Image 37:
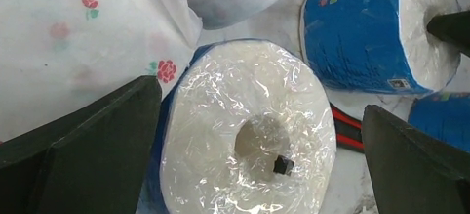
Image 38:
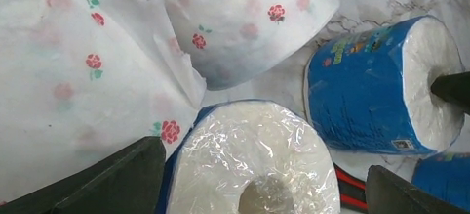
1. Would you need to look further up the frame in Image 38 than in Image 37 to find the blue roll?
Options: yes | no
no
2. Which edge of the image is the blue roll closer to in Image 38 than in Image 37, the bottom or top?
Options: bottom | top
bottom
